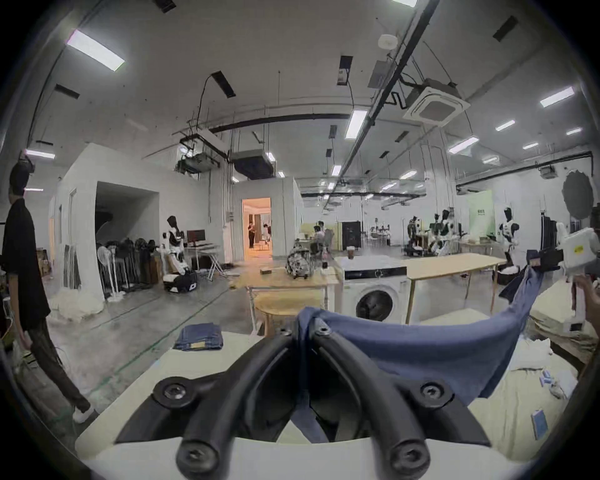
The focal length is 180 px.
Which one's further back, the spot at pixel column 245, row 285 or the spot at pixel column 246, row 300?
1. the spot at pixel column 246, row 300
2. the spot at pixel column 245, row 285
1
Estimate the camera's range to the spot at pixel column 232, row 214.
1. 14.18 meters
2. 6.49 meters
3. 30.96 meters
2
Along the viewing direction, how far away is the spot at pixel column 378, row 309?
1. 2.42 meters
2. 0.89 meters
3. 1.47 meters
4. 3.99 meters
3
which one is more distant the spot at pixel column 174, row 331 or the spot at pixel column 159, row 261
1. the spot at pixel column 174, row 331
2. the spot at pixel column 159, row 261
2
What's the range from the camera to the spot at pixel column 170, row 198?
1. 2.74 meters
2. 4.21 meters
2
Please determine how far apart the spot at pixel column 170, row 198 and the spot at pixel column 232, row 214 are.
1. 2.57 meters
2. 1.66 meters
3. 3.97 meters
1
